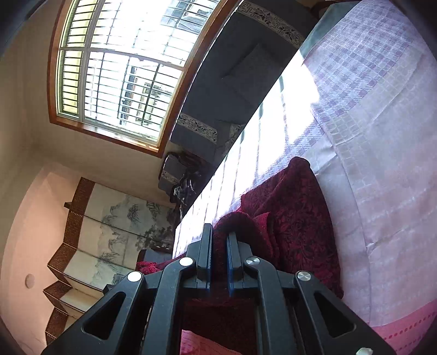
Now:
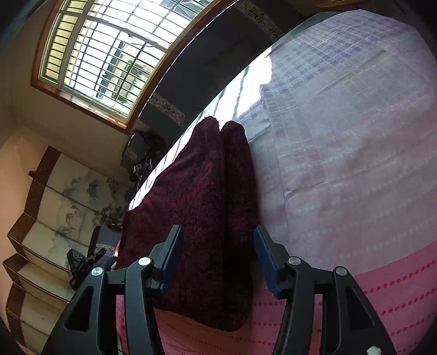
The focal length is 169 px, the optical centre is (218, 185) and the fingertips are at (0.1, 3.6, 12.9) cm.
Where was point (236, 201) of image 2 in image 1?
[319, 252]
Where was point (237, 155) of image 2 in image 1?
[312, 199]
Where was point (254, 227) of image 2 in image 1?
[338, 278]
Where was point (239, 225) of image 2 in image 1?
[325, 278]
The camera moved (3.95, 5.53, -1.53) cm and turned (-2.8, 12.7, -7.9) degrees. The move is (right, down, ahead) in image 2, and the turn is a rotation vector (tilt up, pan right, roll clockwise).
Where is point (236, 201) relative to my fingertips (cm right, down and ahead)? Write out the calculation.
In image 1: (319, 252)
Lens distortion: too large to triangulate
Depth ≈ 16.8 cm
Right of the camera = (x − centre x) × depth ÷ focal length = (236 − 218) × 16.8 ÷ 169 = 1.8 cm
Down from the camera = (y − centre y) × depth ÷ focal length = (201 − 185) × 16.8 ÷ 169 = 1.6 cm
Offset = (right, down, depth) − fingertips = (1.8, 1.6, 16.8) − (0.1, 3.6, 12.9) = (1.7, -2.0, 3.9) cm
Between the fingers? no
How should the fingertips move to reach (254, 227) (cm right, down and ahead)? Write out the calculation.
In image 1: (338, 278)
Lens distortion: too large to triangulate
Depth ≈ 15.2 cm
Right of the camera ≈ 3.4 cm
Down from the camera ≈ 3.9 cm
Offset = (right, down, depth) − fingertips = (3.4, 3.9, 15.2) − (0.1, 3.6, 12.9) = (3.3, 0.3, 2.3) cm
Between the fingers? no
